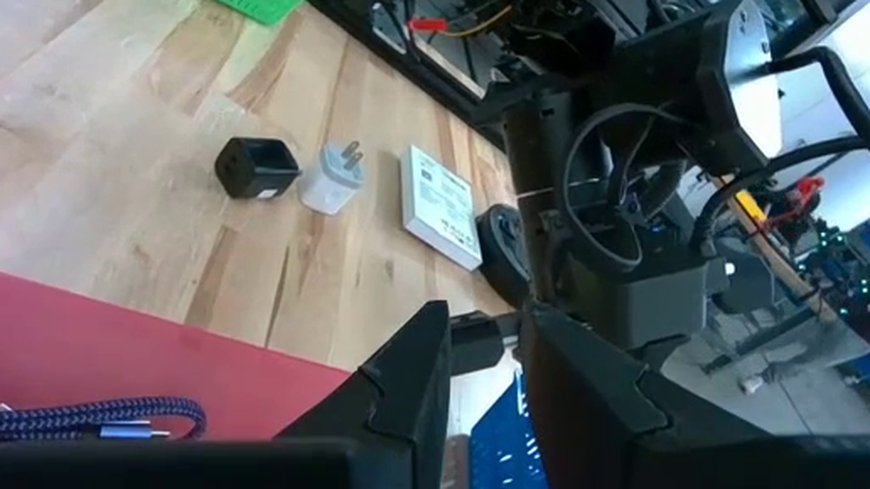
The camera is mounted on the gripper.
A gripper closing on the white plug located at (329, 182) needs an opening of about 3 cm.
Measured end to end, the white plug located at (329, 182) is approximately 6 cm.
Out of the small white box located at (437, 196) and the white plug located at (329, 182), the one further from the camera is the small white box.
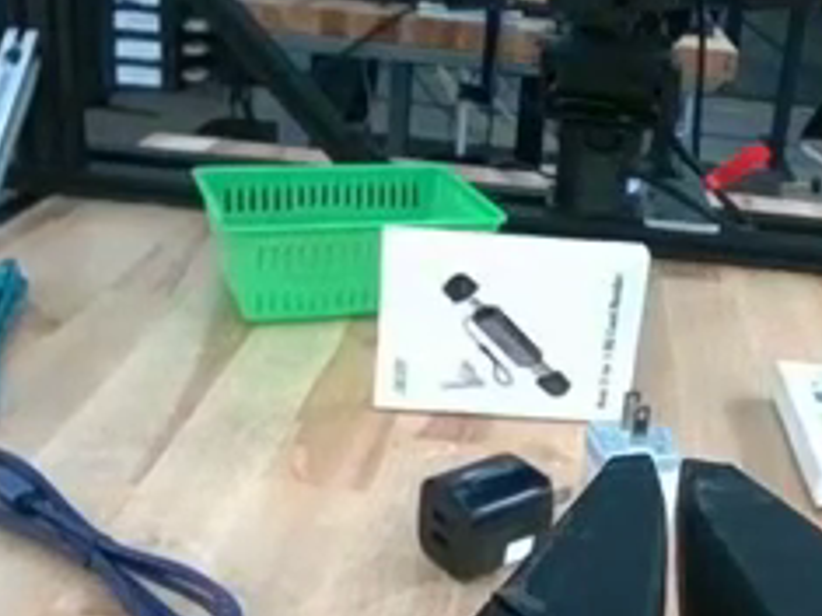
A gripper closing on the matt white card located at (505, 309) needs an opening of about 12 cm.
